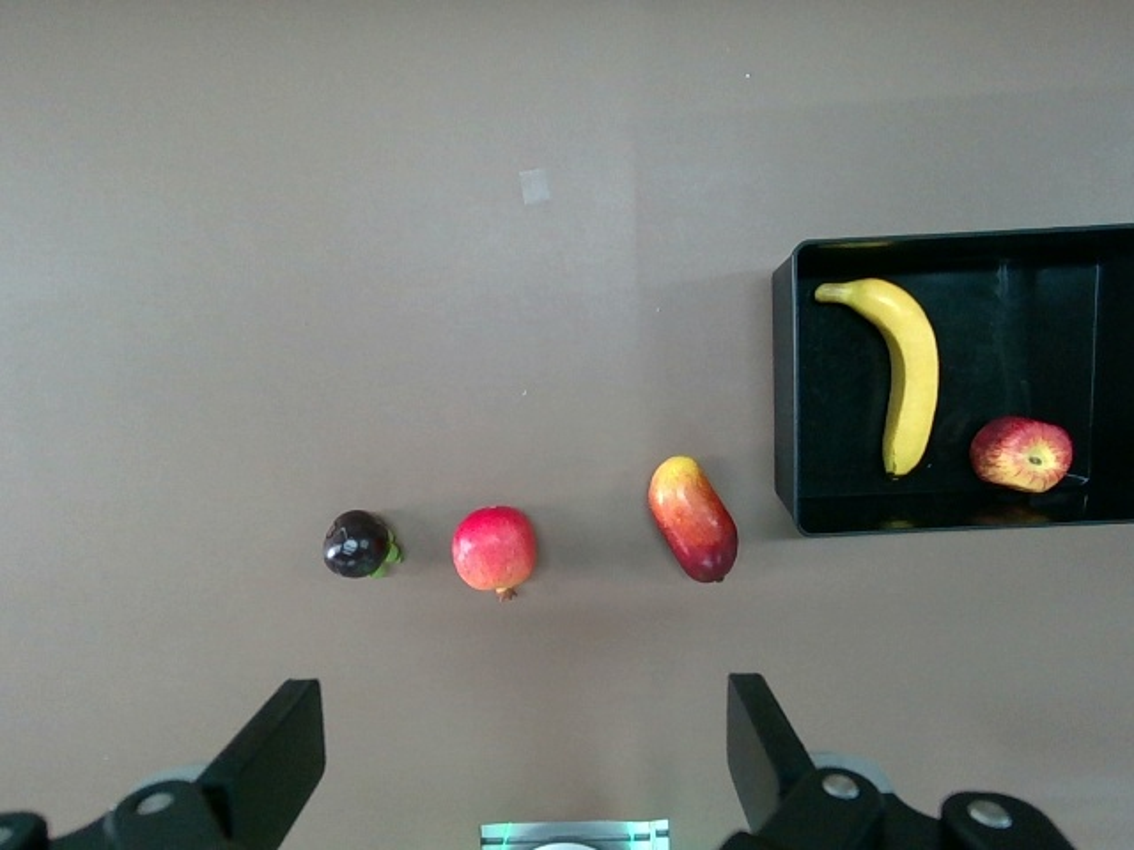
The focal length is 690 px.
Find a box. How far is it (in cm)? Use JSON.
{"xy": [1030, 309], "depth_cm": 63.2}
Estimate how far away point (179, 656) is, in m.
0.693
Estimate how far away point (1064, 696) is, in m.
0.675
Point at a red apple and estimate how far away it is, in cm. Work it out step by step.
Location: (1017, 452)
Edge pixels: (1012, 488), (1029, 418)
Size in pixels = √((1029 − 1012)² + (488 − 418)²) = 72 px
True size ≈ 6.3 cm
Distance = focal length × true size ÷ size in pixels = 690 × 6.3 ÷ 72 = 60.4 cm
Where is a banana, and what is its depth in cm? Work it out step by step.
Location: (876, 300)
Edge pixels: (860, 280), (926, 442)
Size in pixels = √((926 − 860)² + (442 − 280)²) = 175 px
True size ≈ 15.8 cm
Distance = focal length × true size ÷ size in pixels = 690 × 15.8 ÷ 175 = 62.3 cm
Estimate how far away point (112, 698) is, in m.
0.701
